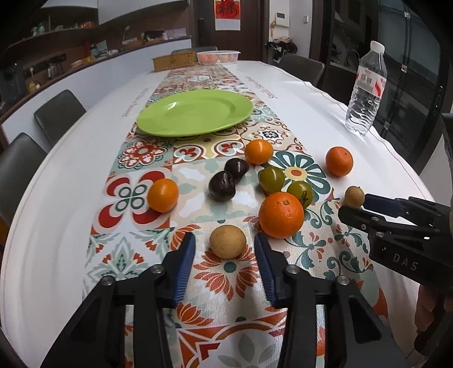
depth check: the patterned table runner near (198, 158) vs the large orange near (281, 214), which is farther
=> The patterned table runner.
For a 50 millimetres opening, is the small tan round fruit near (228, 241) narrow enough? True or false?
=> True.
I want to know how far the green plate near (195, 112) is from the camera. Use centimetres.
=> 30.5 centimetres.
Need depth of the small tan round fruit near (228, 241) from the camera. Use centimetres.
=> 12.5 centimetres.
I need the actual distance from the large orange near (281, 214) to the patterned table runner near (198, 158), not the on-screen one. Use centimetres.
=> 13.4 centimetres.
